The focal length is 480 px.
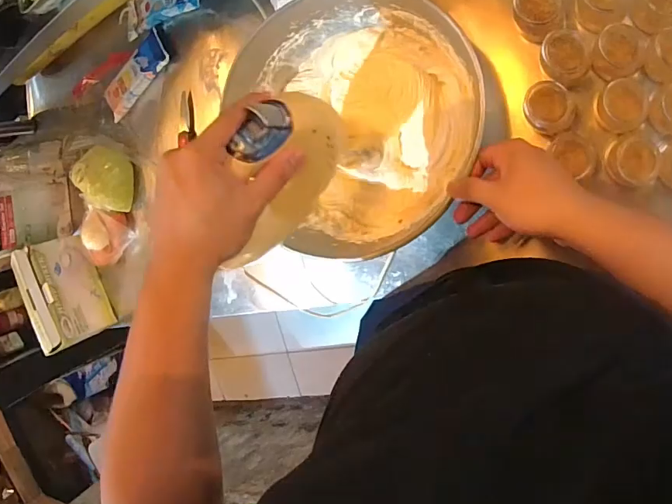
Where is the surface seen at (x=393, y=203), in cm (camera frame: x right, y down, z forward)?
(6.8, -5.8, 57.3)

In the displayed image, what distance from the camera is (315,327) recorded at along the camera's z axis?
1647 mm

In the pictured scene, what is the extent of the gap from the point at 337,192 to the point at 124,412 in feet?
1.244

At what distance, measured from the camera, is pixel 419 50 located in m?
0.524

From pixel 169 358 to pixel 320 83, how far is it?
15.69 inches

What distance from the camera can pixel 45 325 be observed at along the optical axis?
80.4 cm

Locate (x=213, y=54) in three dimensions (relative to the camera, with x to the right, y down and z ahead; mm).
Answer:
(-208, -321, 719)

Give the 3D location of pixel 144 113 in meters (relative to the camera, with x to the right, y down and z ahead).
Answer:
(-0.361, -0.257, 0.813)

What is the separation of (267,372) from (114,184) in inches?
45.14

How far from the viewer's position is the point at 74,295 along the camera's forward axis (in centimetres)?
88.2

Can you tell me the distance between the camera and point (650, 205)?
0.494m

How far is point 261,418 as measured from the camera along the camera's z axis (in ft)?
5.345

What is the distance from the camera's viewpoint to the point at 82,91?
0.865m

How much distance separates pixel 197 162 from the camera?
38.0cm

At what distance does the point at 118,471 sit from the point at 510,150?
0.444m

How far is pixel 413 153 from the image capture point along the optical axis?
55.5cm
